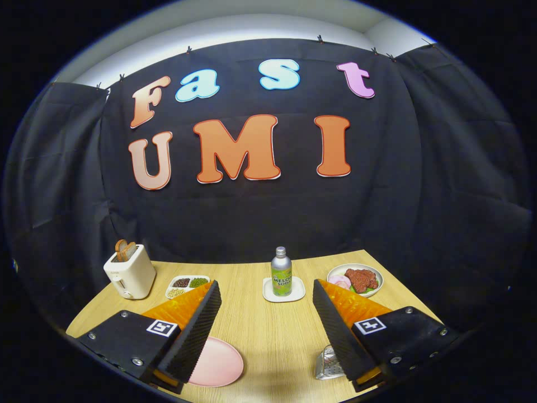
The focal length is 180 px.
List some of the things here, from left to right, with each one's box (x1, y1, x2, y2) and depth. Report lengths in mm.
1. white toaster: [103, 244, 157, 299]; 444 mm
2. orange letter: [128, 132, 172, 190]; 741 mm
3. orange letter: [130, 76, 171, 129]; 659 mm
4. blue letter: [175, 69, 220, 102]; 657 mm
5. orange letter: [193, 115, 281, 184]; 728 mm
6. white divided dish: [262, 276, 306, 302]; 545 mm
7. green bottle: [271, 247, 292, 297]; 479 mm
8. orange letter: [314, 115, 351, 177]; 748 mm
9. brown meat: [345, 269, 378, 293]; 504 mm

